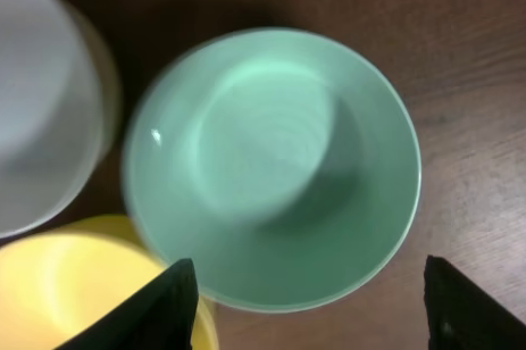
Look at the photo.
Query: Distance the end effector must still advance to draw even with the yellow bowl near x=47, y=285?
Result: 3.2 in
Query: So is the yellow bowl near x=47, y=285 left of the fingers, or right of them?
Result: left
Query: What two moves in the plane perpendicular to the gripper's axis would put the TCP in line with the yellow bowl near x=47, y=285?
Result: left by 5.7 in; down by 3.5 in
